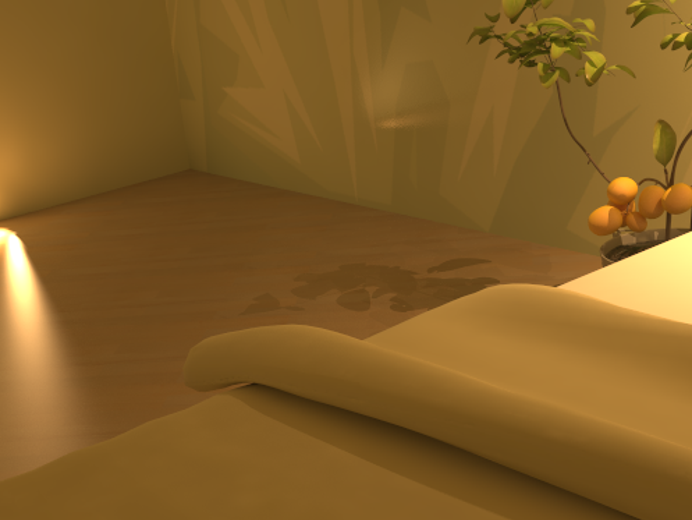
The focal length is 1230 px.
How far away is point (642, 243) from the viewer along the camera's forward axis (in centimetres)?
255

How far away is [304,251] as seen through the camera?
11.6 feet

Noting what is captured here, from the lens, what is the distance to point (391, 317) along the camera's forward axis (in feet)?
9.71

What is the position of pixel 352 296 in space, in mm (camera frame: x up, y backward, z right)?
(-91, -3134, 17)

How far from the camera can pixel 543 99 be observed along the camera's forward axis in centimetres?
322

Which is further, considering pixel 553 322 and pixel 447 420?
pixel 553 322

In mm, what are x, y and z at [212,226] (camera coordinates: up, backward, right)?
(107, -3914, -426)

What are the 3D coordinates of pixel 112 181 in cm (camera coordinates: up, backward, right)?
(29, -455, -87)

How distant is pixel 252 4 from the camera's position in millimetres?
4127

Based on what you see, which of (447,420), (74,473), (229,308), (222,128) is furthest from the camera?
(222,128)

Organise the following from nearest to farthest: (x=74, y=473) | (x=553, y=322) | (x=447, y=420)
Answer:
(x=447, y=420)
(x=74, y=473)
(x=553, y=322)

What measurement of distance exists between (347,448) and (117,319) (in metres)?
1.89

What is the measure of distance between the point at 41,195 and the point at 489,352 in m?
3.09

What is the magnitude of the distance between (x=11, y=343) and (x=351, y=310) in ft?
2.80

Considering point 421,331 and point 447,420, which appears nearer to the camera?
point 447,420

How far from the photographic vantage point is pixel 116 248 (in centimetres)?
379

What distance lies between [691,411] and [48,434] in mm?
1526

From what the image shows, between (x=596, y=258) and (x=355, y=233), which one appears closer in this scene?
(x=596, y=258)

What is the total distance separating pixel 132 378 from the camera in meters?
2.76

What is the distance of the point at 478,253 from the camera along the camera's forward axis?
3.36 m

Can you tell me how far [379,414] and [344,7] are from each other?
8.44 ft

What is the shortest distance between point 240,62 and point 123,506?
3.15m

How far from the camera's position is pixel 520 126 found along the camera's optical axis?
3.32m
